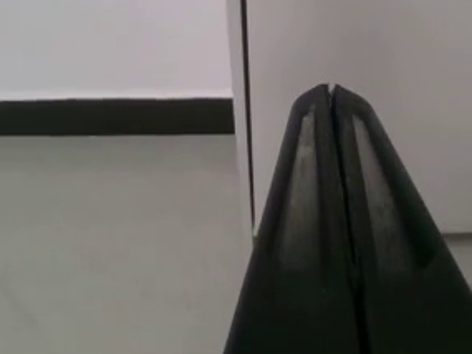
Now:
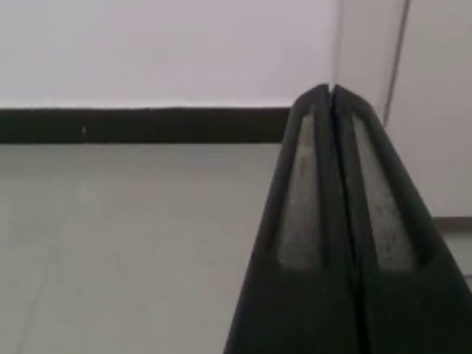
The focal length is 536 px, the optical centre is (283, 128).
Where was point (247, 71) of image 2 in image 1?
[146, 60]
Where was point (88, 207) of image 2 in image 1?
out of view
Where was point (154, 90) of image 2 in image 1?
[46, 80]
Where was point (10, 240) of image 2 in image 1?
out of view
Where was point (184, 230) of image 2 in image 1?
[75, 237]
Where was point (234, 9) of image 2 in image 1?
out of view
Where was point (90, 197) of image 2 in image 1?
out of view
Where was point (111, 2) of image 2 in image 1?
out of view
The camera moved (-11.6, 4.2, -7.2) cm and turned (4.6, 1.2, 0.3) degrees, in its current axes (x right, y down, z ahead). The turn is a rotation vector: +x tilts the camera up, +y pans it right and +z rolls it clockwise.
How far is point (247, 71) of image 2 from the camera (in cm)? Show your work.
In image 1: (146, 60)
Lens distortion: small
Without the rotation = (146, 60) rotated by (-4.6, -1.2, -0.3) degrees = (135, 104)
Shift in x = 135 − 247 = -112 px
Pixels from centre = 135 − 283 = -148 px
Depth = (focal length × move right − pixels from centre × move ahead) ÷ shift = (536 × (-11.6) − (-148) × (-7.2)) ÷ (-112) = (-6217.6 − 1065.6) ÷ (-112) = -7283.2 ÷ (-112) = 65.0 cm
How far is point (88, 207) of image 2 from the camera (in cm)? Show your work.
In image 1: out of view, so can't triangulate
Depth ≈ 63.4 cm
